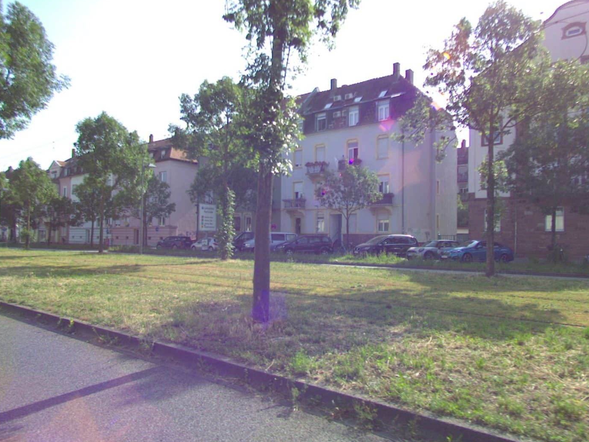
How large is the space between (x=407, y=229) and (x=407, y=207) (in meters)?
1.90

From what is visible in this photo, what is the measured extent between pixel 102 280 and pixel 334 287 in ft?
22.4

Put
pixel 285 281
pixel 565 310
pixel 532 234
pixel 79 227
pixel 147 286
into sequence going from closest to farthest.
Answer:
pixel 565 310 → pixel 147 286 → pixel 285 281 → pixel 532 234 → pixel 79 227

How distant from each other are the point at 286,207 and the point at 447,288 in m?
35.7

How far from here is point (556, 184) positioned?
71.1ft

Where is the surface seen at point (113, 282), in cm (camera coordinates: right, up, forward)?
(-511, -169, 1194)

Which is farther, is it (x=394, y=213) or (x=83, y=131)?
(x=394, y=213)

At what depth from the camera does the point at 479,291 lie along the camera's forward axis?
10.6m

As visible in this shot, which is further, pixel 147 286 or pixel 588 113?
pixel 588 113

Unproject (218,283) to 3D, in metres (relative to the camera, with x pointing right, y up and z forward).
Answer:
(-2.16, -1.72, 12.07)

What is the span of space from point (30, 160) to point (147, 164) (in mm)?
15643

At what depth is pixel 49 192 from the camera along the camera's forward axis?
39.1 meters

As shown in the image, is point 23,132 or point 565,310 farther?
point 23,132

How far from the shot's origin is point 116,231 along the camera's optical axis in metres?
67.7

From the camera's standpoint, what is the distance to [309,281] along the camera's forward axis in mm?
12689

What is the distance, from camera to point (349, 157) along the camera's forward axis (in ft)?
139

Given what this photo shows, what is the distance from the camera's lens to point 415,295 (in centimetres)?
976

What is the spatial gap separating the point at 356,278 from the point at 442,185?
33.2m

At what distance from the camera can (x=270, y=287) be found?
11173 millimetres

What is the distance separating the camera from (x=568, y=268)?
21212 millimetres

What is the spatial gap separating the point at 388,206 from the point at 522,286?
25926 millimetres

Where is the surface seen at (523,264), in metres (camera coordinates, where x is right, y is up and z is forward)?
(12.42, -2.32, 23.29)

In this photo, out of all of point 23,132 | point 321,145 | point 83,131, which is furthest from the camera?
point 321,145
